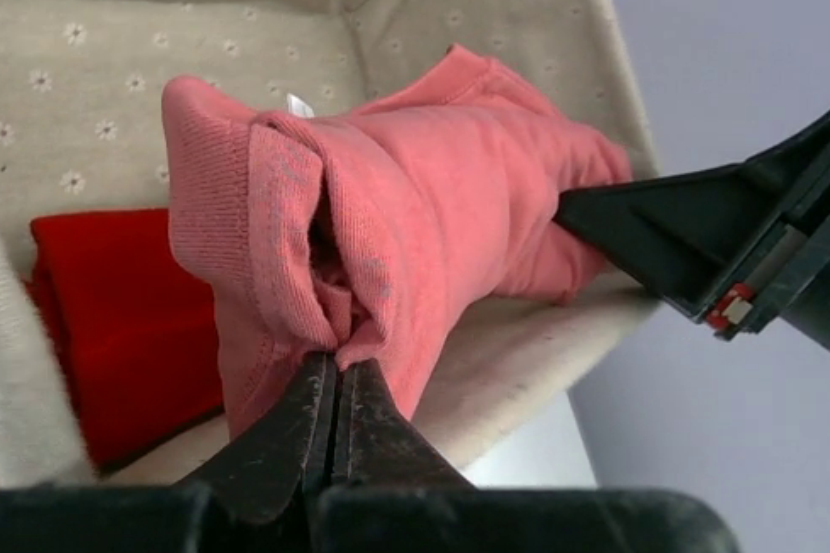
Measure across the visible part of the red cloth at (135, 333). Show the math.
Physical span ≈ 9.9 cm
Edges: (90, 212), (172, 431)
Apparent span = √((172 − 90)² + (431 − 212)²) = 234 px
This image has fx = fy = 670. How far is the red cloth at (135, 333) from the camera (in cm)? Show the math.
Distance = focal length × physical span / apparent span = 670 × 9.9 / 234 = 28.3 cm
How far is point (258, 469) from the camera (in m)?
0.085
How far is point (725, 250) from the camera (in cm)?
26.4
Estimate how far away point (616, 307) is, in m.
0.306
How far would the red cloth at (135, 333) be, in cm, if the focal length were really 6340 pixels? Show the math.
Distance = focal length × physical span / apparent span = 6340 × 9.9 / 234 = 268.2 cm
